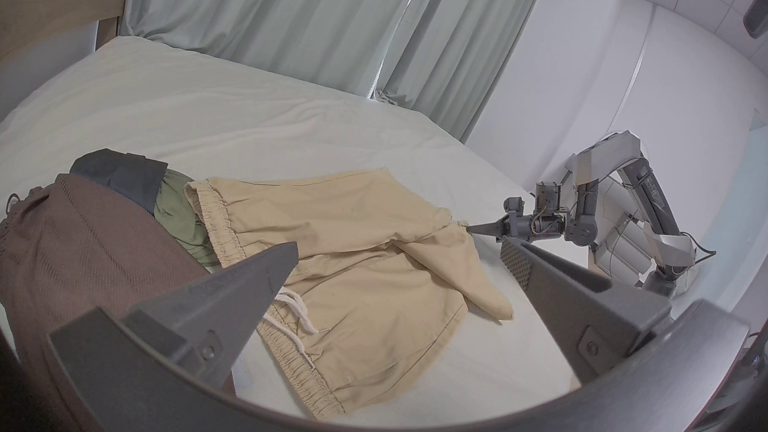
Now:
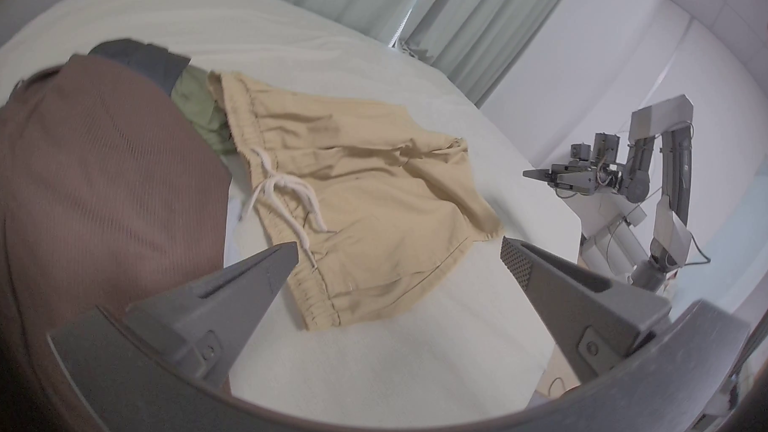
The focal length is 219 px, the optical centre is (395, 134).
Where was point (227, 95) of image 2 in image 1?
[205, 212]
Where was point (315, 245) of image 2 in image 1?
[310, 347]
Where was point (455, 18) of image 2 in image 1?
[428, 60]
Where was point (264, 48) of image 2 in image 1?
[239, 133]
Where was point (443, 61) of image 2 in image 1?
[423, 102]
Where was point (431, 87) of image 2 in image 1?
[414, 134]
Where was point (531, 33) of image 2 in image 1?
[503, 58]
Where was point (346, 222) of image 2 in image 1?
[337, 318]
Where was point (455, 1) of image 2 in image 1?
[426, 44]
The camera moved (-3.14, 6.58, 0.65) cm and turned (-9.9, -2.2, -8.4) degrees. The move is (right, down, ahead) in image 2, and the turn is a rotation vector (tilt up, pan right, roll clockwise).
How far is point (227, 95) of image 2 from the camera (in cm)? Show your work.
In image 1: (205, 212)
Lens distortion: too large to triangulate
Depth ~ 20.1 cm
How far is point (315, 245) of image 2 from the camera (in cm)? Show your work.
In image 1: (310, 347)
Lens distortion: too large to triangulate
Depth ~ 19.0 cm
